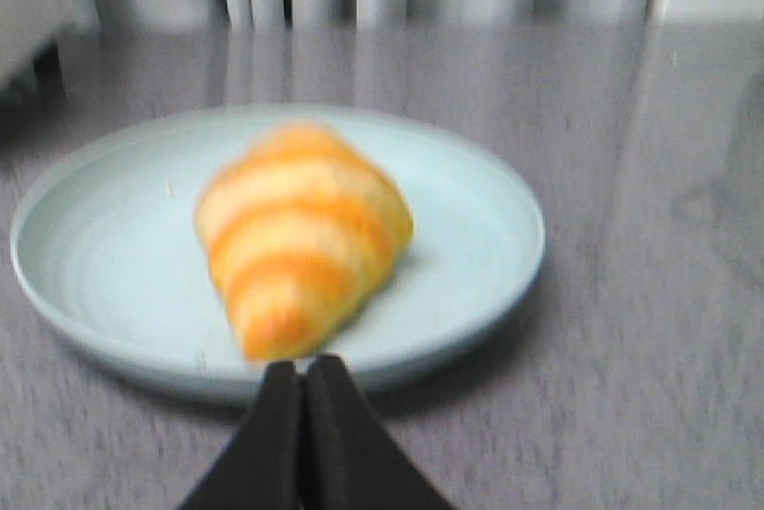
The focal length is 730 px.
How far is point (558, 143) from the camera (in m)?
0.422
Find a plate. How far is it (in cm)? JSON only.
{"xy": [107, 256], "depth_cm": 30.1}
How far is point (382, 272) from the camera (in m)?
0.272
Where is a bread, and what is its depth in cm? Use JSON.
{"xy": [302, 226], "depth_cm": 25.3}
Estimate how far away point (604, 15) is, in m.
0.664
